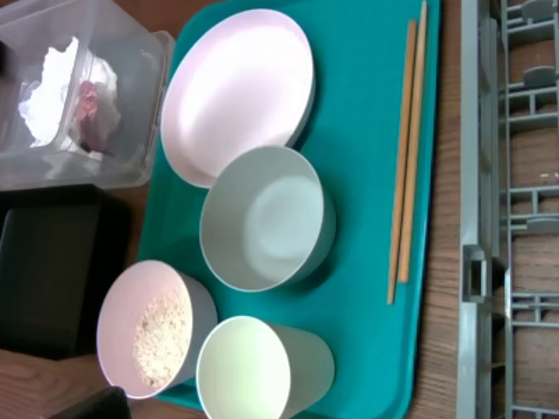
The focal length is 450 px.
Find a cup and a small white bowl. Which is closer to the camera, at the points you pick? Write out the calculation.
Cup: at (264, 379), depth ~ 30.8 cm
Small white bowl: at (268, 213), depth ~ 41.1 cm
Depths: 30.8 < 41.1
Closer to the camera: cup
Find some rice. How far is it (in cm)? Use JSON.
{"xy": [162, 337], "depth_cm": 43.2}
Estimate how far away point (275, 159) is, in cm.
38.3
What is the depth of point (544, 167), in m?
0.32
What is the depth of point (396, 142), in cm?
37.2
